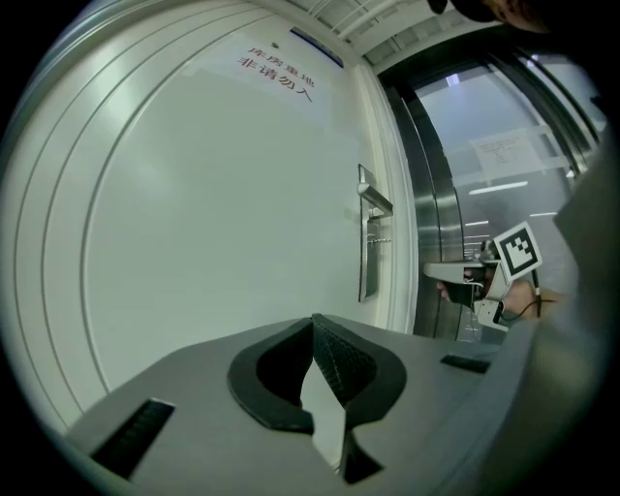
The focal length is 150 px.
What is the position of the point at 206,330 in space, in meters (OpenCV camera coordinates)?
(-0.119, 0.095, 0.128)

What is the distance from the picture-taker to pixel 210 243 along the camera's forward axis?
0.142 m

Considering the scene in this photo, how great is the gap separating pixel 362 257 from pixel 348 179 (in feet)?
0.581

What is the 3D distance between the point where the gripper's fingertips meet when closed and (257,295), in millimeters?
99

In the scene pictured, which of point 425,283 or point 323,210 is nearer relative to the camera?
point 323,210

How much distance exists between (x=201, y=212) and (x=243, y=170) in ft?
0.249

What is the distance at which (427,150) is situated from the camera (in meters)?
0.616

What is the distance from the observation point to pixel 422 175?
56.1 cm

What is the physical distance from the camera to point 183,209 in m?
0.124

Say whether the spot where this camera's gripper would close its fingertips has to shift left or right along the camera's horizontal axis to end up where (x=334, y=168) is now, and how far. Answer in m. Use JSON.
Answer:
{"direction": "right", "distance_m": 0.037}

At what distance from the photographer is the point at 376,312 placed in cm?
34.1

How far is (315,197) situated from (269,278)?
0.498ft

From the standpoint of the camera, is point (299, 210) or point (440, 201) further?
point (440, 201)

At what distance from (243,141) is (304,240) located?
171 millimetres

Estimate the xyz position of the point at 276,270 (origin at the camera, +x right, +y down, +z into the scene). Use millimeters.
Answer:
(-49, 33, 190)

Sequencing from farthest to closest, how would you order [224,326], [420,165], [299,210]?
[420,165] > [299,210] > [224,326]

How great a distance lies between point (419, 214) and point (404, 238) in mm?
303

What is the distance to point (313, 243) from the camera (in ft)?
0.763

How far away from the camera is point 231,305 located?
0.149 m

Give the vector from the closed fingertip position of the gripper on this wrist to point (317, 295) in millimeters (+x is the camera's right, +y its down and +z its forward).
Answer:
(-1, 28, 119)

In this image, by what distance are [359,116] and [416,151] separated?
0.414 metres

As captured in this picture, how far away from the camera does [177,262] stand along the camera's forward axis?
0.389 ft

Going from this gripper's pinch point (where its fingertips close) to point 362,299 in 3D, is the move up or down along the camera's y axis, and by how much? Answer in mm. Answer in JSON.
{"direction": "down", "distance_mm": 65}

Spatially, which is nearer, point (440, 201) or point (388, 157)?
point (388, 157)

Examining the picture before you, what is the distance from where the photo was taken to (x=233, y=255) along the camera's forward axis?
0.158m

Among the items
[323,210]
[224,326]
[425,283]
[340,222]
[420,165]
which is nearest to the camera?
[224,326]

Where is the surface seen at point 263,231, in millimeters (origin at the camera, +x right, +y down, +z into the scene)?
(-65, -20, 182)
